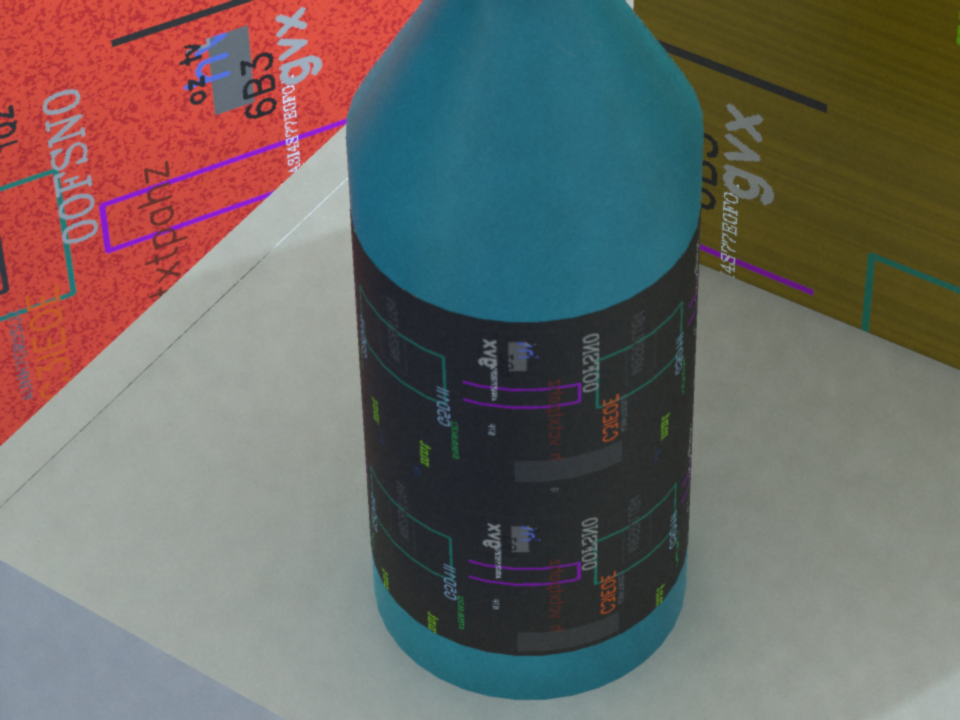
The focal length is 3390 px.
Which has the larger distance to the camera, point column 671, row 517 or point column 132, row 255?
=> point column 132, row 255
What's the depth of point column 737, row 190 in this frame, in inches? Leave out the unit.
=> 31.1
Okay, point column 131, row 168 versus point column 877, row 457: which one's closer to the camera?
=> point column 877, row 457
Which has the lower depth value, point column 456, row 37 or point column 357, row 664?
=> point column 456, row 37
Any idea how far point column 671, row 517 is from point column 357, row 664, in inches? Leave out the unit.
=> 3.1
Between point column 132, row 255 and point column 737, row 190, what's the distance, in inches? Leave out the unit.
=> 26.0
